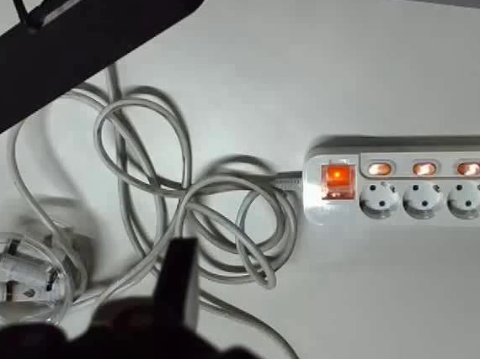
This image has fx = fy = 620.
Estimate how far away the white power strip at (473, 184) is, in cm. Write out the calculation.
Real span ≈ 7.9 cm
Edge pixels: (473, 146), (473, 226)
Apparent span = 226 − 146 = 80 px
Distance = focal length × real span / apparent span = 620 × 7.9 / 80 = 61.2 cm
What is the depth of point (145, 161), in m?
0.66
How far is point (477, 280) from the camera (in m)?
0.66
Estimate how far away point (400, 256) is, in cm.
65.9
